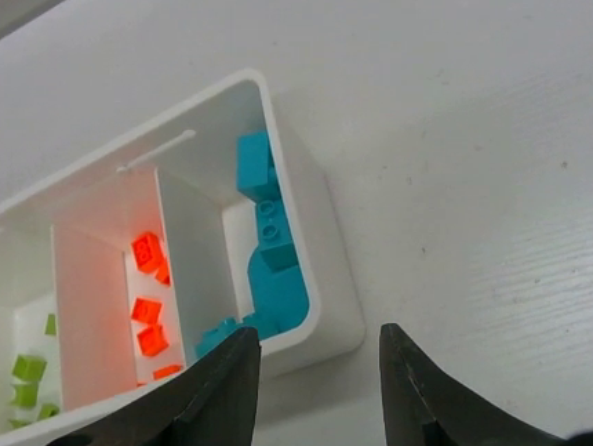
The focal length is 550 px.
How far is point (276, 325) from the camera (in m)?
0.289
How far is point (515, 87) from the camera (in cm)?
31.2
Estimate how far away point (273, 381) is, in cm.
32.9
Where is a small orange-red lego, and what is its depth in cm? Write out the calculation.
Location: (146, 245)
Endpoints: (142, 233), (153, 271)
Apparent size = √((153 − 142)² + (271 − 233)²) = 40 px
True size ≈ 2.9 cm
Depth = focal length × true size ÷ apparent size = 550 × 2.9 ÷ 40 = 39.9 cm
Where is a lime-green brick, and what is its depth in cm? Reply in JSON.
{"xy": [29, 366], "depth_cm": 39.6}
